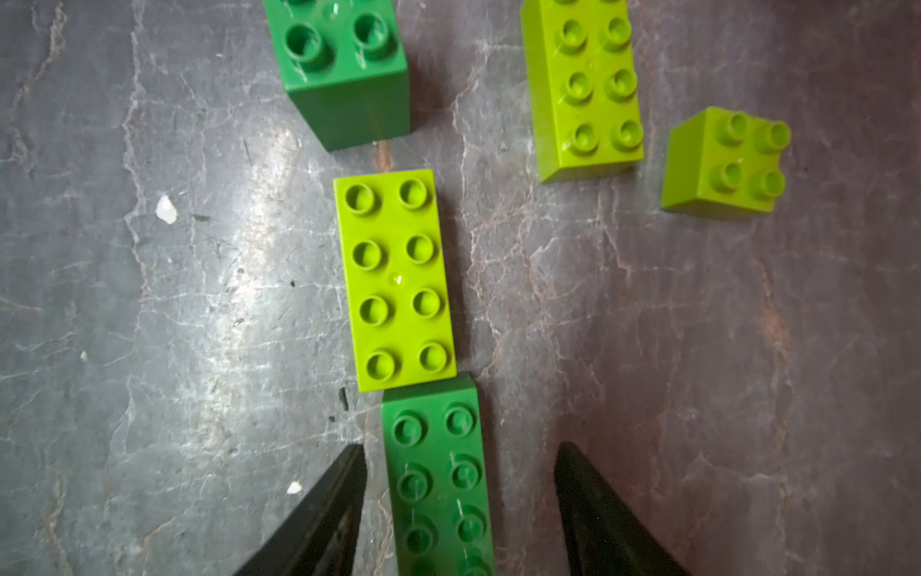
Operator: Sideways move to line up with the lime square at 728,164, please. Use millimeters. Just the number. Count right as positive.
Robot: 94
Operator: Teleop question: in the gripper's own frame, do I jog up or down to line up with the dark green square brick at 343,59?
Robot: up
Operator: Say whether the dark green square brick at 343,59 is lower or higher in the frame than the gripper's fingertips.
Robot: higher
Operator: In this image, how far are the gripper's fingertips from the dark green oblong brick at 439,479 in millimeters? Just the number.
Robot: 17
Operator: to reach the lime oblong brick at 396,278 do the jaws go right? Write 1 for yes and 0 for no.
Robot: 0
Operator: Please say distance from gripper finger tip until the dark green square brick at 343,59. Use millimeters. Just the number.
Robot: 108
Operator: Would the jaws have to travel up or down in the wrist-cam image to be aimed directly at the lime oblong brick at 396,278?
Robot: up
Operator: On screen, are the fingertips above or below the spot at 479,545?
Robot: above
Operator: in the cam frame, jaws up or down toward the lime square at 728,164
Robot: up
